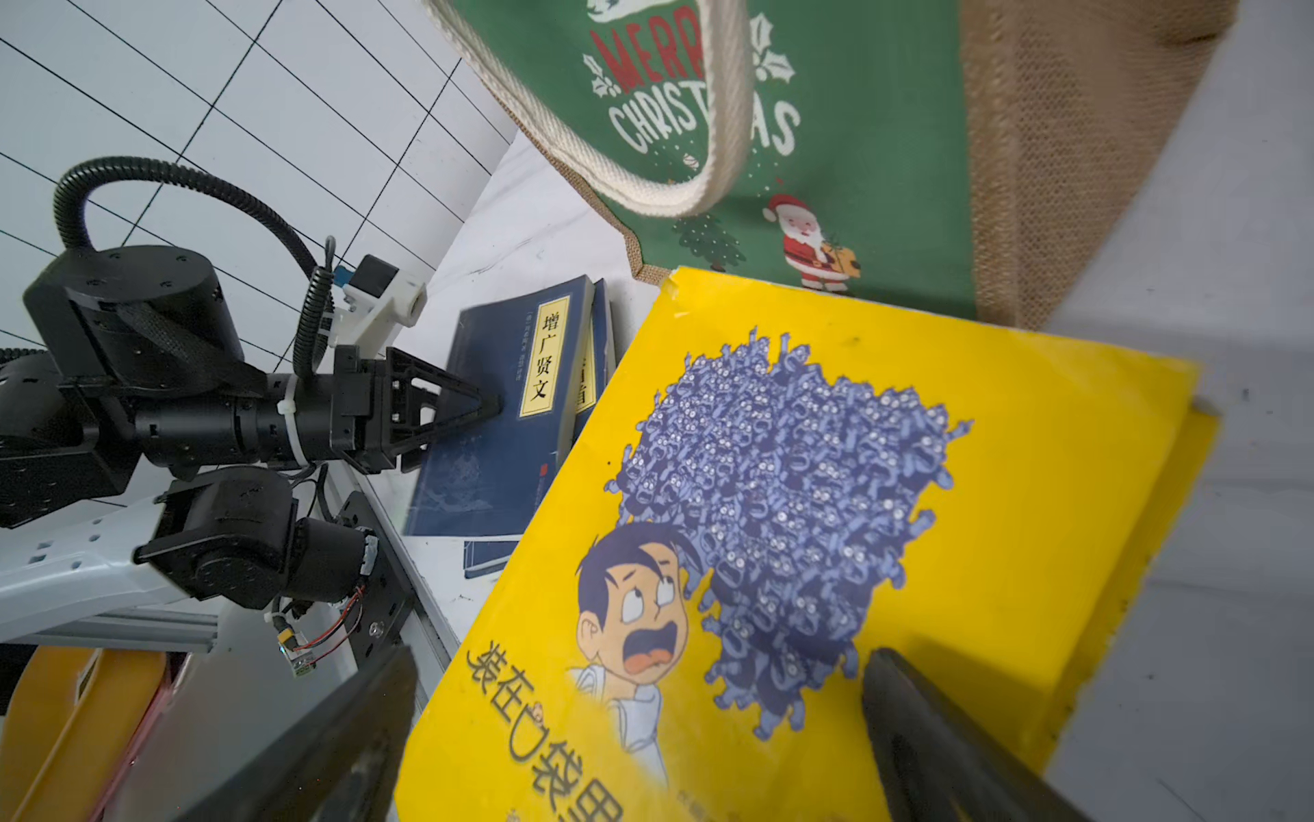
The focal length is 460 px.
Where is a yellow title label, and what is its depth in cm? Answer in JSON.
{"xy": [549, 327], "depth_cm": 34.0}
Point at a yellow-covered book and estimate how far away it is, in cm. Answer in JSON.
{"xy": [842, 477], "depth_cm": 11.9}
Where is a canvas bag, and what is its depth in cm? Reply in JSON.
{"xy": [914, 155], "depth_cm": 14.0}
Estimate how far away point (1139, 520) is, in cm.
8.6
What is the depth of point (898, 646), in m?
0.10
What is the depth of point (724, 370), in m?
0.16
